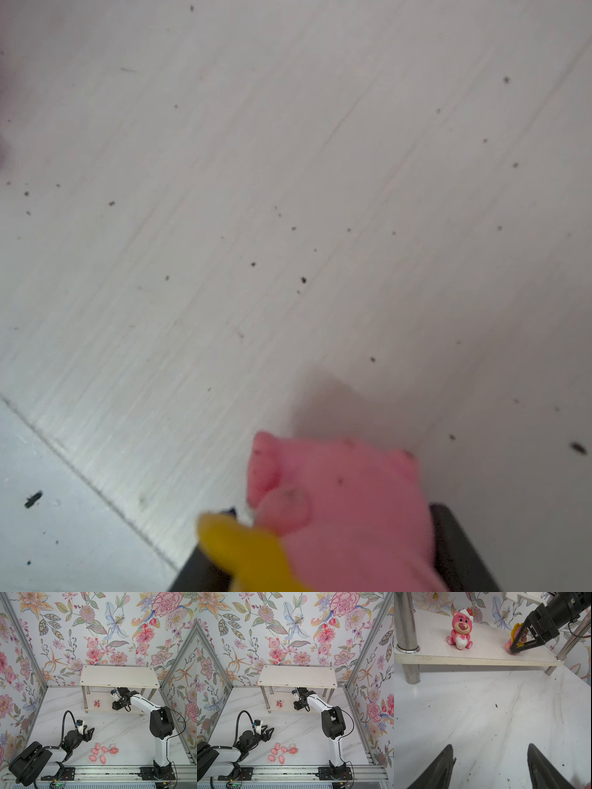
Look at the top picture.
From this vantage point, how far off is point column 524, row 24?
about 3.7 in
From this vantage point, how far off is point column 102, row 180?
about 4.4 in
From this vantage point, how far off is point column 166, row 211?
about 4.3 in
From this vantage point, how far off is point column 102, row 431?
about 4.5 in
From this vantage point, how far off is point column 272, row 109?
about 4.1 in
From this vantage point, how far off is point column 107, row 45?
about 4.3 in
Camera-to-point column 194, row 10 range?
about 4.2 in
